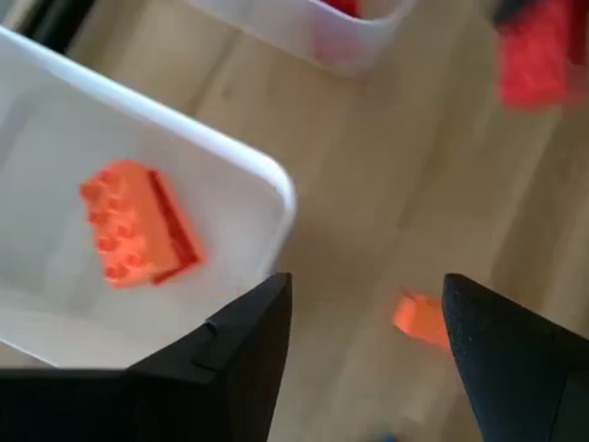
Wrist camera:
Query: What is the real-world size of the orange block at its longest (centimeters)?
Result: 7.0 cm
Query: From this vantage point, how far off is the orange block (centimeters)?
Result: 20.7 cm
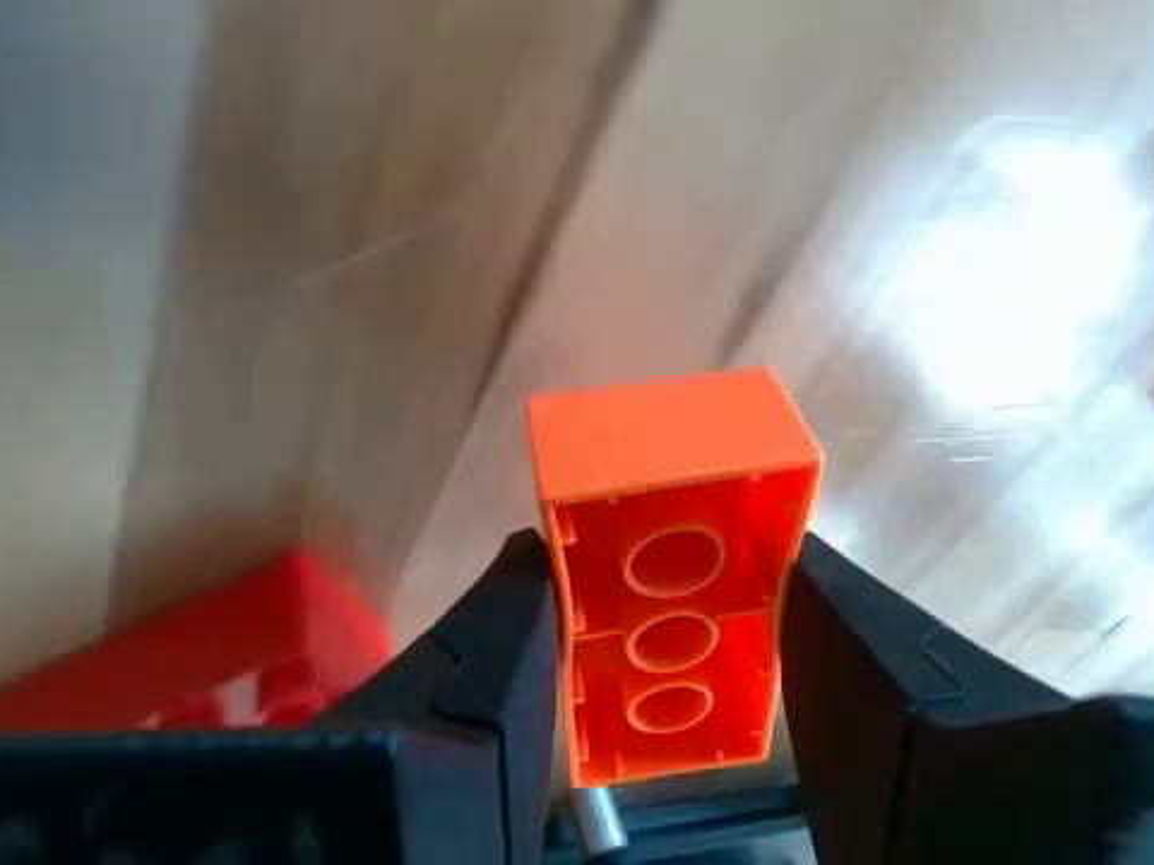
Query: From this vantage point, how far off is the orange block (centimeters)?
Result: 9.0 cm
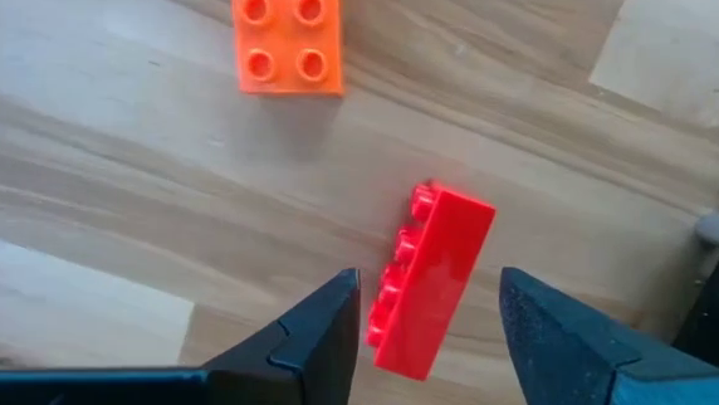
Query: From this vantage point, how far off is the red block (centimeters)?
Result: 13.3 cm
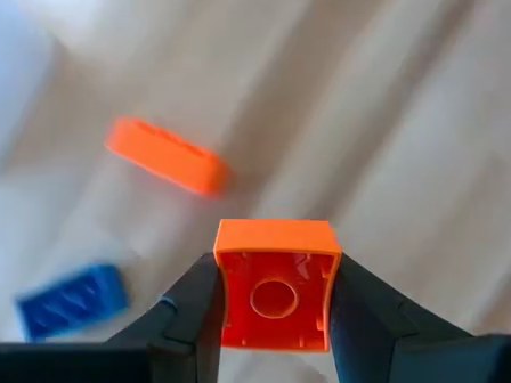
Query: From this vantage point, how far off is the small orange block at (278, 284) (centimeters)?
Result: 9.5 cm
